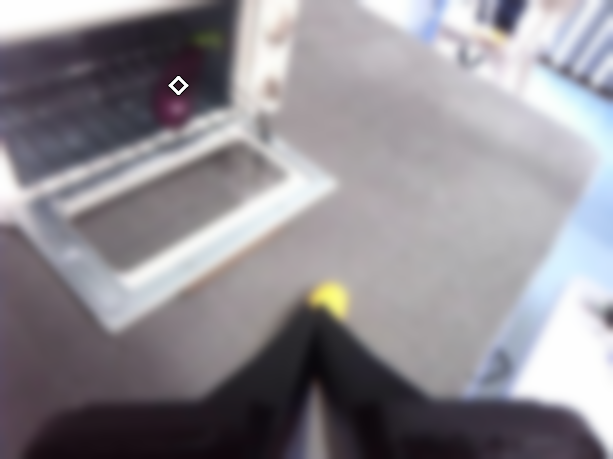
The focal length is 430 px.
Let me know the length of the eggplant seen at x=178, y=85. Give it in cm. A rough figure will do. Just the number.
9
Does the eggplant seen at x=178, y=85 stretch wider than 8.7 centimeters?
No
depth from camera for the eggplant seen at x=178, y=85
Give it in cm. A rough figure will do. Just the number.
46
